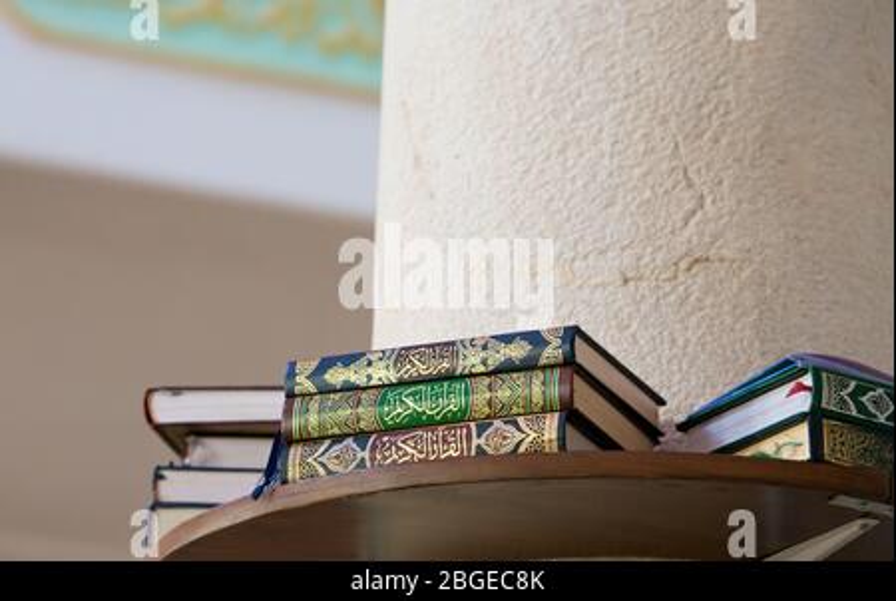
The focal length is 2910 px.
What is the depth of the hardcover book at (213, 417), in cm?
215.8
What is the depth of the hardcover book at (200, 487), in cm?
214.7
